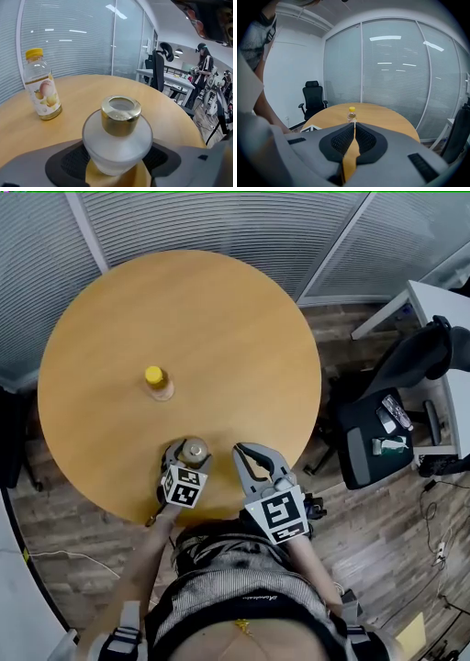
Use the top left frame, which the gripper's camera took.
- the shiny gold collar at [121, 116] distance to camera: 1.7 inches.
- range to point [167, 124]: 6.1 inches.
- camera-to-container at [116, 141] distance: 1.8 inches.
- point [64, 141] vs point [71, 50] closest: Point [64, 141].
